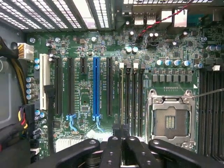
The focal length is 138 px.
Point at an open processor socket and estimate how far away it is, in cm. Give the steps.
Position in the image: (170, 120)
Endpoints: (150, 119), (195, 119)
Span in pixels = 195 - 150 = 45 px
Real span ~ 7.0 cm
Depth = focal length * real span / span in pixels = 138 * 7.0 / 45 = 21.5 cm
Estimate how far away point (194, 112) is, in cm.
21.3
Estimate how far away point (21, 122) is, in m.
0.176
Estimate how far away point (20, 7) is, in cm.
14.8
